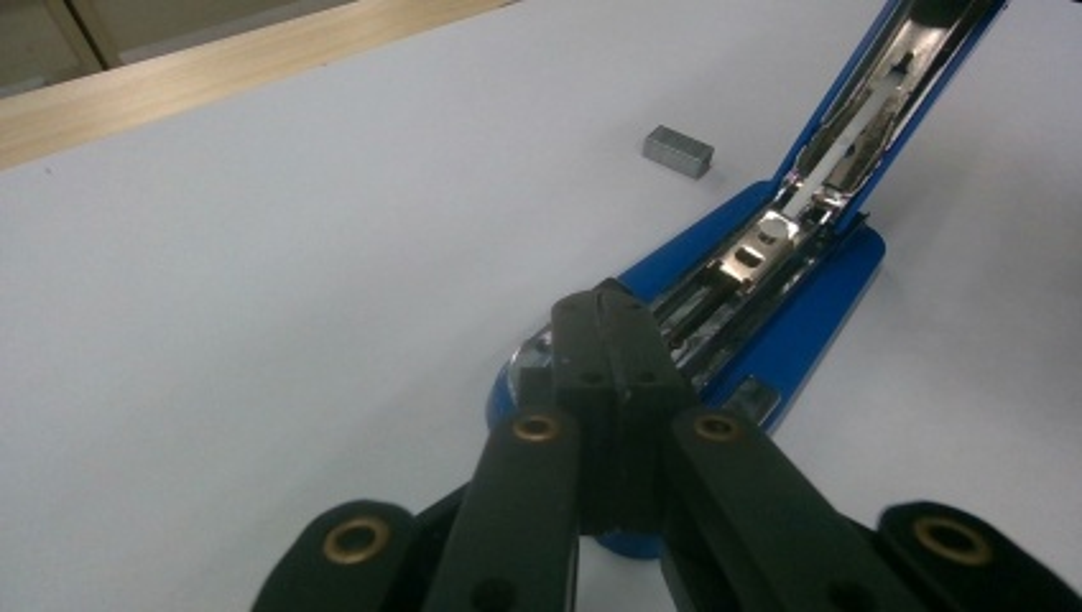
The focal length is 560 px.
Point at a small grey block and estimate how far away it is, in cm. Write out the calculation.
Position in the image: (677, 149)
Edge pixels: (646, 137), (708, 165)
Apparent size = √((708 − 646)² + (165 − 137)²) = 68 px
Real size ≈ 2.6 cm
Depth = focal length × real size / apparent size = 560 × 2.6 / 68 = 21.4 cm
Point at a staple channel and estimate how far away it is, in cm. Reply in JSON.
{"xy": [746, 256], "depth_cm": 14.1}
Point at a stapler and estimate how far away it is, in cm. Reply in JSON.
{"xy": [766, 294], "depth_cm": 13.6}
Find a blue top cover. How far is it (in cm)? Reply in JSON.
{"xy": [891, 87], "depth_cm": 14.1}
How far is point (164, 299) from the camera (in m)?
0.156
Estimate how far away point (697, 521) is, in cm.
6.5
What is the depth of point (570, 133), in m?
0.222
